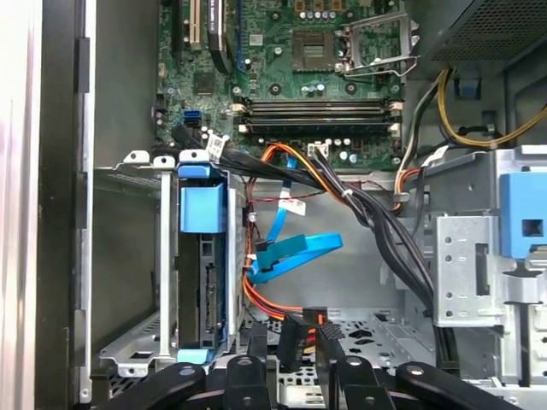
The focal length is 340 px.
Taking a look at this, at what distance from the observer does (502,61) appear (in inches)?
12.00

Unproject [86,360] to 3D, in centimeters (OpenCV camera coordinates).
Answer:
(-10.1, 8.4, 18.4)

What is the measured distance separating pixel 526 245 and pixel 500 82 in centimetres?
24.1

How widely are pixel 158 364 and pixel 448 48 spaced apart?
323mm

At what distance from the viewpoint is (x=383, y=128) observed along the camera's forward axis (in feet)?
1.02

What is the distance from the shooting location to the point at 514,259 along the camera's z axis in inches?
7.24

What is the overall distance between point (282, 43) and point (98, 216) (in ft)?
0.79

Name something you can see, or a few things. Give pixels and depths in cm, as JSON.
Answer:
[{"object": "black power connector", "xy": [306, 327], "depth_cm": 15.5}]

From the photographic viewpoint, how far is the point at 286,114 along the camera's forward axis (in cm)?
32.8

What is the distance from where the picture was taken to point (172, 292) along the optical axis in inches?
7.85

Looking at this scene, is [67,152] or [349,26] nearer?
[67,152]

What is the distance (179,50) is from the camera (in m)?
0.34

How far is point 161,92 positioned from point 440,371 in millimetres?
332

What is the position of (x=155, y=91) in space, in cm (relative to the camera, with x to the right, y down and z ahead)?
(-11.6, -11.8, 34.0)

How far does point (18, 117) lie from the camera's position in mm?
185

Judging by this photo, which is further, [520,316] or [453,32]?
[453,32]

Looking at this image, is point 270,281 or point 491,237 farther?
point 270,281

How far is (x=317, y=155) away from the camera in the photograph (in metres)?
0.30
